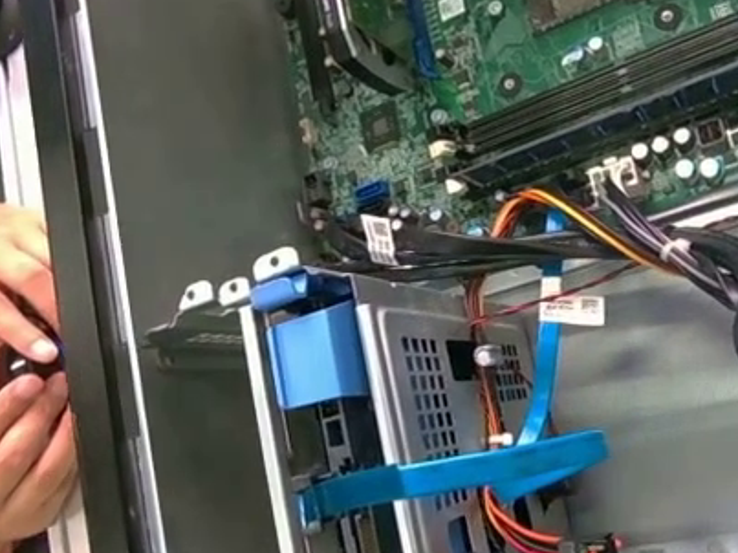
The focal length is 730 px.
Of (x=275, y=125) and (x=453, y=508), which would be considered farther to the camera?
(x=275, y=125)

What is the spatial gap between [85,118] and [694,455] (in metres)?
0.275

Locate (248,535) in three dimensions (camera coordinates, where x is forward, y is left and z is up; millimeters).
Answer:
(283, 47, -102)

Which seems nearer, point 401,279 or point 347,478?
point 347,478

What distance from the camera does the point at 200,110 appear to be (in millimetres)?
337

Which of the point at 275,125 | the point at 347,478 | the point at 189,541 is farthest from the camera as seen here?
the point at 275,125

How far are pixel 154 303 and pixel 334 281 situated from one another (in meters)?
0.071

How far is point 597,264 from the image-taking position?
28.7 centimetres

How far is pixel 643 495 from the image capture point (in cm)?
30.9

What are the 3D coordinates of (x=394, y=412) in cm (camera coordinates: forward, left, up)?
(21.8, -0.8, -4.1)

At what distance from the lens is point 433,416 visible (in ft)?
0.784

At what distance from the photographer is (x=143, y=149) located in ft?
0.944

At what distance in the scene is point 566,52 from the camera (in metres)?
0.332

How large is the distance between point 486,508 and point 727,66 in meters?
0.188

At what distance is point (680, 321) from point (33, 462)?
390 millimetres

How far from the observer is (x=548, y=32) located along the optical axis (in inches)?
13.33

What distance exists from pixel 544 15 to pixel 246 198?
163 mm

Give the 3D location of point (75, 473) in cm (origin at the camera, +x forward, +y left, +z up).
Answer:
(48.5, 19.0, -12.9)

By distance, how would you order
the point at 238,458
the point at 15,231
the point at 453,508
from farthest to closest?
the point at 15,231 > the point at 238,458 > the point at 453,508

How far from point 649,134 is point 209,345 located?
0.198 meters

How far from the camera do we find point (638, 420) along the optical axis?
0.313m

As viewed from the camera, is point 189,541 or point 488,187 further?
point 488,187

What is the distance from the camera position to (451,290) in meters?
0.298
